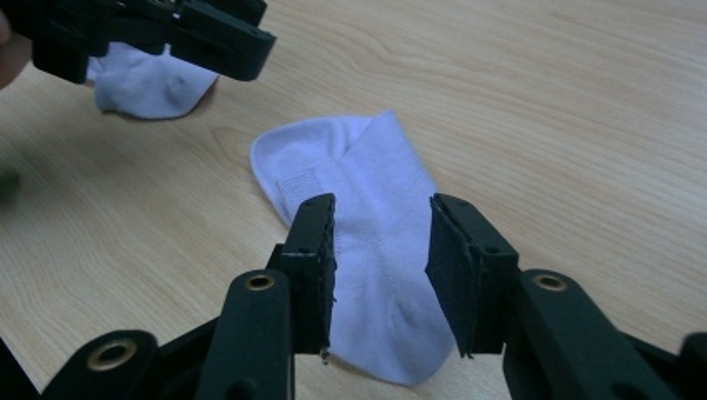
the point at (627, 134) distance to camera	20 cm
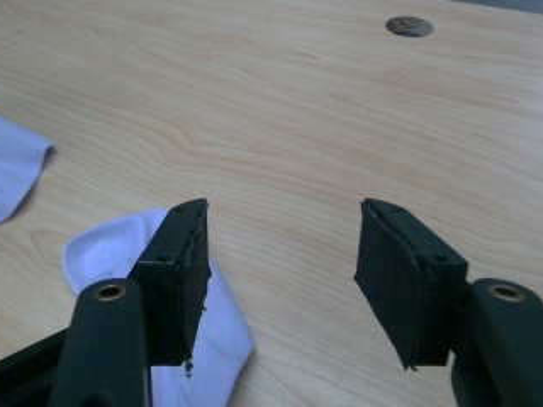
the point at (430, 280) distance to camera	7 cm
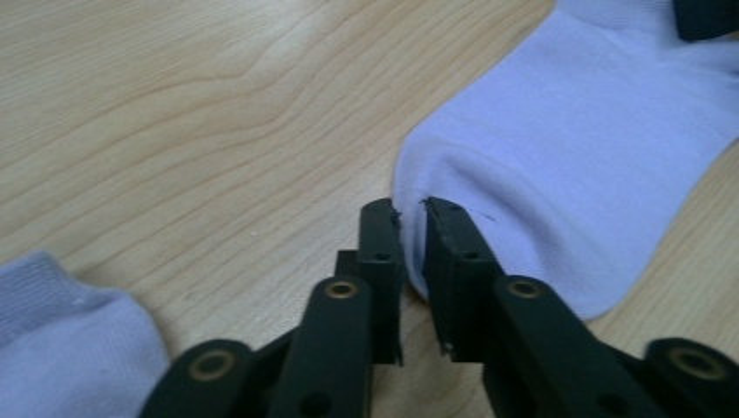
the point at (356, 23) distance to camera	16 cm
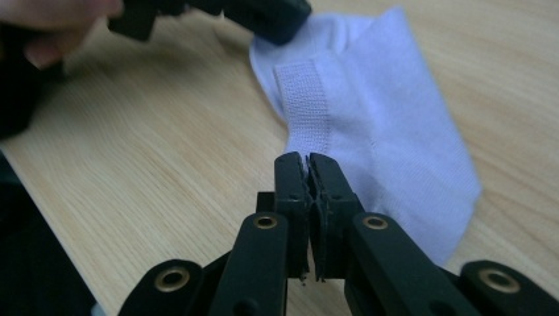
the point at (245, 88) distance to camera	15 cm
